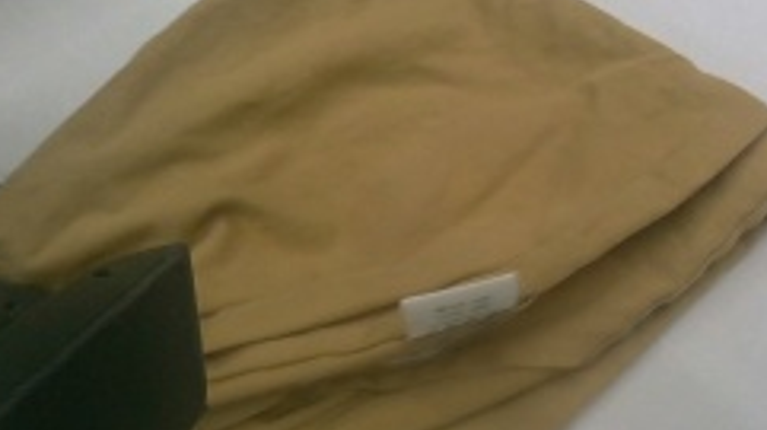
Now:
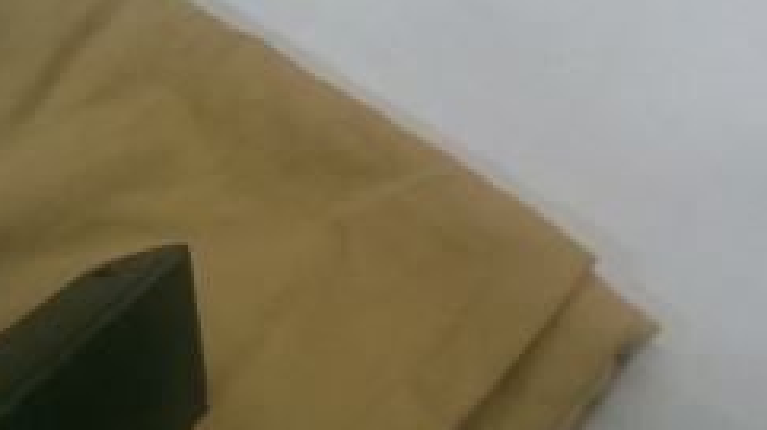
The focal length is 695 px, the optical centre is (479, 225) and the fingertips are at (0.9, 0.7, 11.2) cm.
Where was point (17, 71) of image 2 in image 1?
out of view
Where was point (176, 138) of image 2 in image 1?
[468, 23]
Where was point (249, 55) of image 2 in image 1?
out of view
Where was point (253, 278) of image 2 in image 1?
[522, 117]
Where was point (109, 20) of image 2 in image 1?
out of view
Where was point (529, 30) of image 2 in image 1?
out of view
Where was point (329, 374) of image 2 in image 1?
[584, 173]
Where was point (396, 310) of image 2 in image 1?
[632, 137]
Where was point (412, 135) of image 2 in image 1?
[640, 33]
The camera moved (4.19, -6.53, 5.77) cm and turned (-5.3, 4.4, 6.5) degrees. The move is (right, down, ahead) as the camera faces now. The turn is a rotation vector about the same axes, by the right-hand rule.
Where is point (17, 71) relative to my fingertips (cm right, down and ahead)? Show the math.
Same point in image 1: out of view, so can't triangulate
Depth by eye ≈ 16.1 cm
Right of the camera = (x − centre x) × depth ÷ focal length = (17 − 479) × 16.1 ÷ 695 = -10.7 cm
Down from the camera = (y − centre y) × depth ÷ focal length = (71 − 225) × 16.1 ÷ 695 = -3.6 cm
Offset = (right, down, depth) − fingertips = (-10.7, -3.6, 16.1) − (0.9, 0.7, 11.2) = (-11.6, -4.3, 4.9) cm
Between the fingers? no
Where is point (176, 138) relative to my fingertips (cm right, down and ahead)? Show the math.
Same point in image 1: (468, 23)
Lens distortion: small
With the camera's turn undone = (468, 23) rotated by (5.3, -4.4, -6.5) degrees = (386, -44)
Parallax in x = 386 − 176 = 210 px
Pixels from centre = 386 − 479 = -93 px
Depth = (focal length × move right − pixels from centre × move ahead) ÷ parallax = (695 × 4.19 − (-93) × 5.77) ÷ 210 = (2912.05 − (-536.61)) ÷ 210 = 3448.66 ÷ 210 = 16.4 cm
Right of the camera = (x − centre x) × depth ÷ focal length = (176 − 479) × 16.4 ÷ 695 = -7.1 cm
Down from the camera = (y − centre y) × depth ÷ focal length = (138 − 225) × 16.4 ÷ 695 = -2.1 cm
Offset = (right, down, depth) − fingertips = (-7.1, -2.1, 16.4) − (0.9, 0.7, 11.2) = (-8.0, -2.8, 5.2) cm
Between the fingers? no
